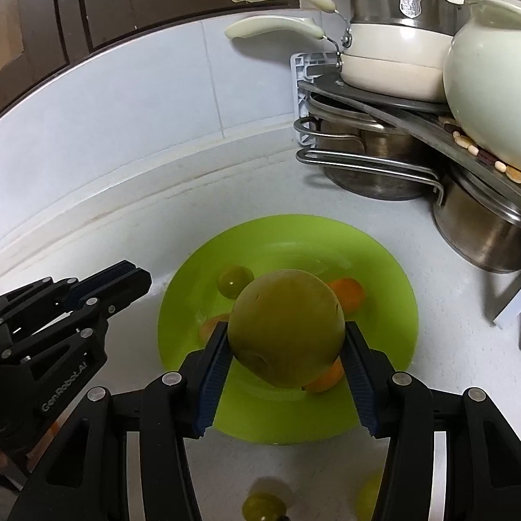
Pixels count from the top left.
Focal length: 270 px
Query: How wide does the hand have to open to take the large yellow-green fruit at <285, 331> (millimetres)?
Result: 47 millimeters.
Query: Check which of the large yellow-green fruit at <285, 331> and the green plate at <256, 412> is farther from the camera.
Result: The green plate.
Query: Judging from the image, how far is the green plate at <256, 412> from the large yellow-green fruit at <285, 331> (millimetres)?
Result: 110 millimeters.
